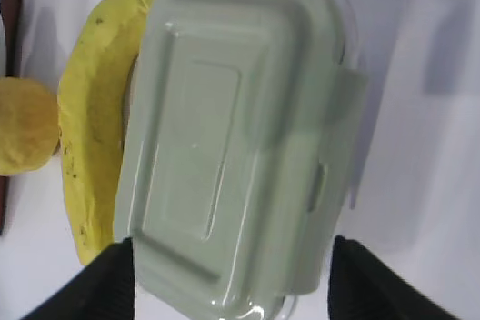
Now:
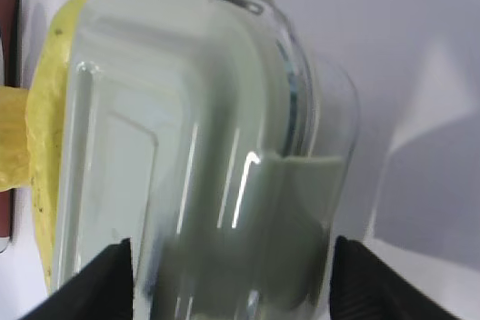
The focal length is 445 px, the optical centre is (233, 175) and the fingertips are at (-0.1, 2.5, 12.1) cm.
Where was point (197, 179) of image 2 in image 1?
[282, 91]
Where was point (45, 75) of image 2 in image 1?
[81, 58]
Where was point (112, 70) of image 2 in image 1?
[196, 25]
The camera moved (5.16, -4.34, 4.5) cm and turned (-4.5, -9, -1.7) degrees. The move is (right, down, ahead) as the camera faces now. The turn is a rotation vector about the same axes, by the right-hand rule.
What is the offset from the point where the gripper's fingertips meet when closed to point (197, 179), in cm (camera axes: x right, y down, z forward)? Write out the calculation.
In image 1: (282, 91)
Lens distortion: small
Corrected for the turn = (282, 91) rotated by (4.5, 9, 1.7) degrees = (359, 54)
Shift in x = 359 − 197 = 162 px
Pixels from centre = 359 − 233 = 126 px
Depth = (focal length × move right − pixels from centre × move ahead) ÷ shift = (445 × 5.16 − 126 × 4.5) ÷ 162 = (2296.2 − 567) ÷ 162 = 1729.2 ÷ 162 = 10.7 cm
Right of the camera = (x − centre x) × depth ÷ focal length = (197 − 233) × 10.7 ÷ 445 = -0.9 cm
Down from the camera = (y − centre y) × depth ÷ focal length = (179 − 175) × 10.7 ÷ 445 = 0.1 cm
Offset = (right, down, depth) − fingertips = (-0.9, 0.1, 10.7) − (-0.1, 2.5, 12.1) = (-0.8, -2.4, -1.4) cm
Between the fingers? no
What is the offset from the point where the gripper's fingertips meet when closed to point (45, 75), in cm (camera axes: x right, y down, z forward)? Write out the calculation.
In image 1: (81, 58)
Lens distortion: small
Corrected for the turn = (81, 58) rotated by (4.5, 9, 1.7) degrees = (157, 22)
Shift in x = 157 − 45 = 112 px
Pixels from centre = 157 − 233 = -76 px
Depth = (focal length × move right − pixels from centre × move ahead) ÷ shift = (445 × 5.16 − (-76) × 4.5) ÷ 112 = (2296.2 − (-342)) ÷ 112 = 2638.2 ÷ 112 = 23.6 cm
Right of the camera = (x − centre x) × depth ÷ focal length = (45 − 233) × 23.6 ÷ 445 = -10.0 cm
Down from the camera = (y − centre y) × depth ÷ focal length = (75 − 175) × 23.6 ÷ 445 = -5.3 cm
Offset = (right, down, depth) − fingertips = (-10.0, -5.3, 23.6) − (-0.1, 2.5, 12.1) = (-9.9, -7.8, 11.5) cm
Between the fingers? no
